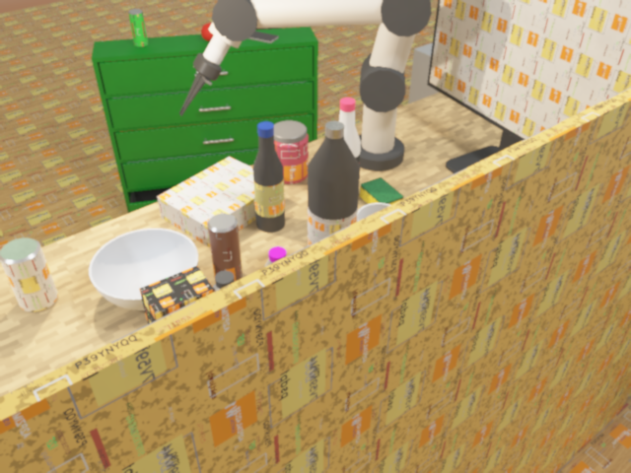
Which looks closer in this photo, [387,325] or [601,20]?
[387,325]

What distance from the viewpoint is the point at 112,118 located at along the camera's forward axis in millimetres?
2449

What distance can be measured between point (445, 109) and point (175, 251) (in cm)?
88.9

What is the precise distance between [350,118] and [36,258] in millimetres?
631

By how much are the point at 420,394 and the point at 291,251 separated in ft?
1.45

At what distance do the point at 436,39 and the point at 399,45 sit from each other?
225mm

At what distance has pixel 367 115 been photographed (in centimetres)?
138.3

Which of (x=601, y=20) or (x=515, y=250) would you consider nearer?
(x=515, y=250)

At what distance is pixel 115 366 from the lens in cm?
45.9

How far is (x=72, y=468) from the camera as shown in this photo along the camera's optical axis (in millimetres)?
487

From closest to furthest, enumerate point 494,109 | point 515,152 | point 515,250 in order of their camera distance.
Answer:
point 515,152 < point 515,250 < point 494,109

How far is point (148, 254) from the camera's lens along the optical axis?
3.801ft

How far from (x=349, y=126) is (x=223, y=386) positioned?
0.77 m

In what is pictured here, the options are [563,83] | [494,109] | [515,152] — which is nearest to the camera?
[515,152]

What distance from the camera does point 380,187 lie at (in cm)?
131.8

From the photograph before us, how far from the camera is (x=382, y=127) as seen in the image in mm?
1384

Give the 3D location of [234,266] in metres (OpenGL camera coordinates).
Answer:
(-0.147, -0.054, -1.103)

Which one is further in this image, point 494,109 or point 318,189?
point 494,109

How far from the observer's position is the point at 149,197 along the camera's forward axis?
2810 mm

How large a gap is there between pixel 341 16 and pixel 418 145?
0.40 metres

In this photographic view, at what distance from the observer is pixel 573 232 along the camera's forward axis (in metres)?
0.91

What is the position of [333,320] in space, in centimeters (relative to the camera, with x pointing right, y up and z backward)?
(1.8, -8.5, -61.7)

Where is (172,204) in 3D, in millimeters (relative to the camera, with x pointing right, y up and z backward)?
(-290, 65, -1232)
